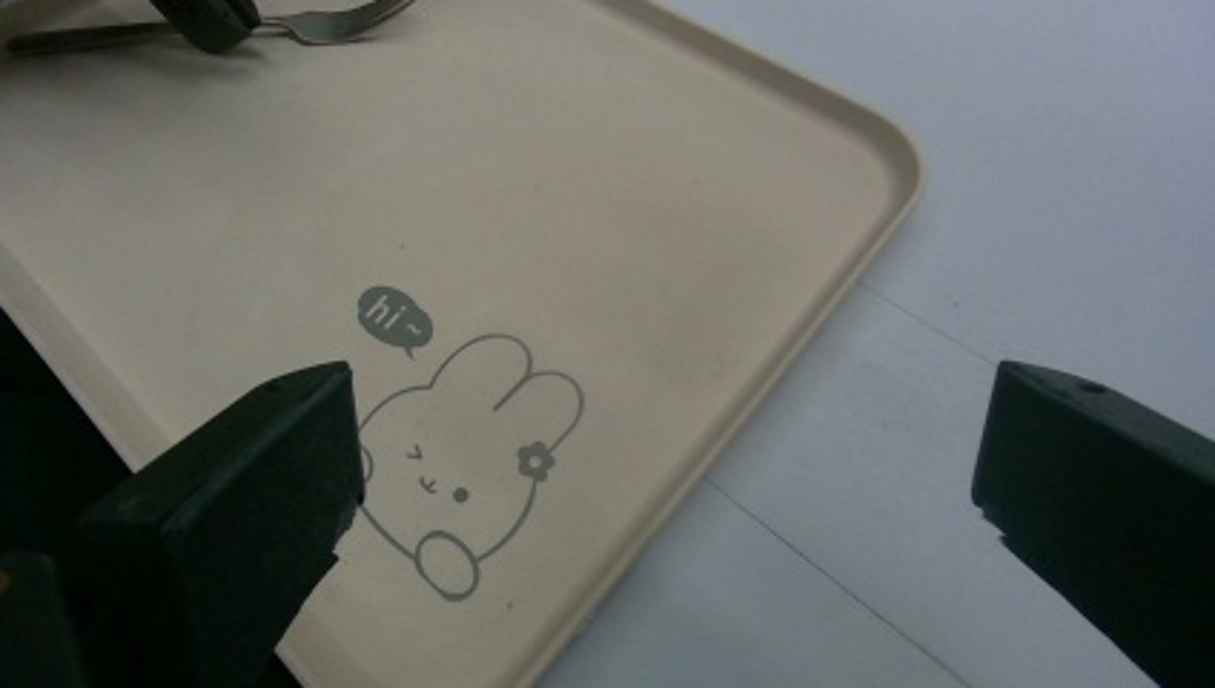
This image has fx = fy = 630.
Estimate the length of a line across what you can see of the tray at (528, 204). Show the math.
Physical size ≈ 25.9 cm
Opposite edges: (42, 350), (810, 336)
Apparent size = √((810 - 42)² + (350 - 336)²) = 768 px
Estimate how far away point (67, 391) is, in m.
0.204
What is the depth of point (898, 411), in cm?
20.2
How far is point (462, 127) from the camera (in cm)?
26.3
